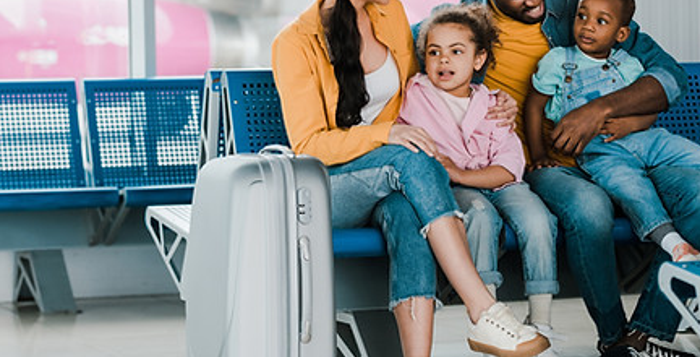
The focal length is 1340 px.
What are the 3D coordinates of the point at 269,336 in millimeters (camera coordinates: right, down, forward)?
(-192, 379, 3229)

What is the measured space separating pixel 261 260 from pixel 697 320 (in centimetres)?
102

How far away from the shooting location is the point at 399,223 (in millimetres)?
3502

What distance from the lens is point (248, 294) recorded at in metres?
3.22

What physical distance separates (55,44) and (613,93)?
12.1ft

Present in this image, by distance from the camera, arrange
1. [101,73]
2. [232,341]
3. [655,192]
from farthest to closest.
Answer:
[101,73]
[655,192]
[232,341]

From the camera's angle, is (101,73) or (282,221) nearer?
(282,221)

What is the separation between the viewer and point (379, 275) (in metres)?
3.81

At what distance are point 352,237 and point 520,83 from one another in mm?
957

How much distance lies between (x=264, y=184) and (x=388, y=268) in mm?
707

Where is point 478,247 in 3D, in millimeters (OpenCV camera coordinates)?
(348, 186, 3623)

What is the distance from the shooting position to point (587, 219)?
3763 millimetres

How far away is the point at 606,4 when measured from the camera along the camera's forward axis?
4.05m

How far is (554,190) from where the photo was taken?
12.8ft

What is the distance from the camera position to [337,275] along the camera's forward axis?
3.76m

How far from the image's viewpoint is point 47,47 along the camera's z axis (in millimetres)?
6881

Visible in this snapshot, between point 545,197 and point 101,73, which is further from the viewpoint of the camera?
point 101,73

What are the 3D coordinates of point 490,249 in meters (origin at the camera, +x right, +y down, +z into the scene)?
(0.38, 0.19, 3.62)

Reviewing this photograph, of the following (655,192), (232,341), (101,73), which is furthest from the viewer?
(101,73)

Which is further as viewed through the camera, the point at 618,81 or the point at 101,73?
the point at 101,73

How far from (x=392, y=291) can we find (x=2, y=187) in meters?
3.25

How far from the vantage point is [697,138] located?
4620 millimetres

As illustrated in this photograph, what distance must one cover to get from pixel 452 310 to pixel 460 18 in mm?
2363
